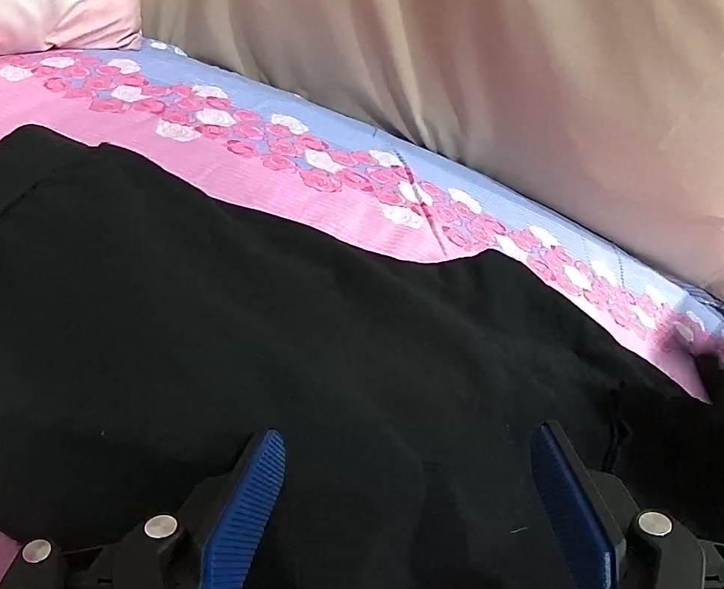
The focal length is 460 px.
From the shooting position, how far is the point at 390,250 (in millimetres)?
322

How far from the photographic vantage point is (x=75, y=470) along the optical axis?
102 mm

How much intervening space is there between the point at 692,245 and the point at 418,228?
433 mm

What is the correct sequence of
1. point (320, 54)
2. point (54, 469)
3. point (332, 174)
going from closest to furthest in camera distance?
1. point (54, 469)
2. point (332, 174)
3. point (320, 54)

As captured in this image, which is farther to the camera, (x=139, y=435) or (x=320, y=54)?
(x=320, y=54)

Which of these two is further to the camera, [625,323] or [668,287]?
[668,287]

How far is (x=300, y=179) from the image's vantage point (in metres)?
0.347

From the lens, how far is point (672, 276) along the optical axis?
594 mm

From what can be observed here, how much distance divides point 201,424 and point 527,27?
42.6 centimetres

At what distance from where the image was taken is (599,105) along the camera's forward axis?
39.7cm

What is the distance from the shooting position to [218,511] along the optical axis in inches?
3.10

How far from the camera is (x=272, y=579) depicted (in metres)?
0.107

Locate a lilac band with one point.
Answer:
(378, 160)

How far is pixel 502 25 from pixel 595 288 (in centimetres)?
28.8

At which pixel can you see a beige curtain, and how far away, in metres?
(557, 3), 0.336 metres

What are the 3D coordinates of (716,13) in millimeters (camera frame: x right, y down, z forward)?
(328, -282, 281)

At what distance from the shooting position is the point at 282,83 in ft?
1.650

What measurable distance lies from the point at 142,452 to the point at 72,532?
0.105 feet

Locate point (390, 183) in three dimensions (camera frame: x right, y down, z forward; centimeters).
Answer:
(2.5, -10.1, 41.1)
